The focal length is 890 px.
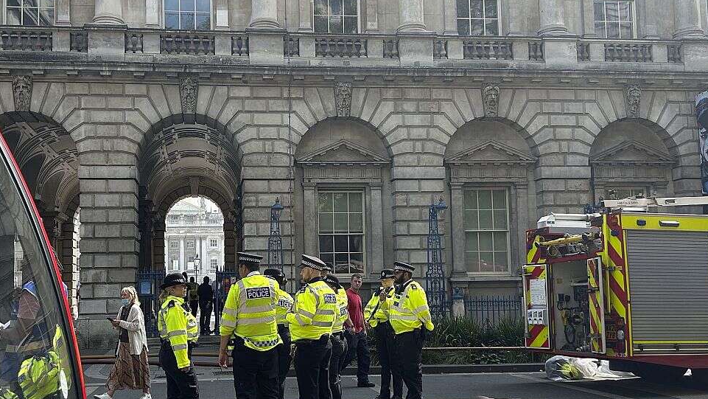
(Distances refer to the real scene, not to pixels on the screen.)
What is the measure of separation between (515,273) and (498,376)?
27.9ft

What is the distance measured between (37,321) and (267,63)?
21.7 metres

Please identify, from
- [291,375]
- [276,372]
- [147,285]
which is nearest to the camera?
[276,372]

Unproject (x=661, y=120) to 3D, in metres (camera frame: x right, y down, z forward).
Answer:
(9.03, -2.31, 26.11)

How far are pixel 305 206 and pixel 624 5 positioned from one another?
38.2ft

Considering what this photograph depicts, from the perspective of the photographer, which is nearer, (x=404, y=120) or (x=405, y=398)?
(x=405, y=398)

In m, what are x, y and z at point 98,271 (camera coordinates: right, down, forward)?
(-6.68, 1.88, 23.32)

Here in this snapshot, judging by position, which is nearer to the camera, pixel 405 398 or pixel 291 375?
pixel 405 398

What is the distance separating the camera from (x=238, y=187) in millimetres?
28012

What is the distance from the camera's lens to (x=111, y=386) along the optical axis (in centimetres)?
1337

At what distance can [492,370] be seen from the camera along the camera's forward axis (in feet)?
59.5

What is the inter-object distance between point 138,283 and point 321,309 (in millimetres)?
14672

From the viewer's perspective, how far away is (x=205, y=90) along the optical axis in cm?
2412

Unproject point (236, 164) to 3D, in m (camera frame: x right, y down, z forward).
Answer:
(-3.81, -1.14, 28.82)

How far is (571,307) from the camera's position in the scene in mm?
15239

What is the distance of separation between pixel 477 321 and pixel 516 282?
4.36 meters

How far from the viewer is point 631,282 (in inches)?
535

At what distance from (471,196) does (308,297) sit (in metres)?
16.1

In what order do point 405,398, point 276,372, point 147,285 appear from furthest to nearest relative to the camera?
point 147,285 → point 405,398 → point 276,372

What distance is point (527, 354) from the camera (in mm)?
19115

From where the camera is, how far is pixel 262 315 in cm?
917

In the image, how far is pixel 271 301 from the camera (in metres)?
9.28
